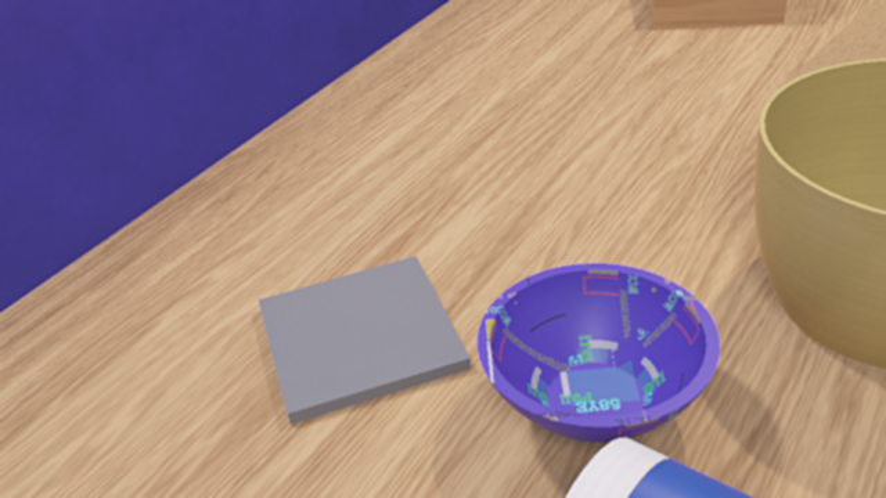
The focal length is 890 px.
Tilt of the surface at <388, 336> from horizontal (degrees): 0
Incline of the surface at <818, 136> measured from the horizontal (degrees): 84
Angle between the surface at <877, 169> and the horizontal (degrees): 77
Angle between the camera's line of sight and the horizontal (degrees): 37
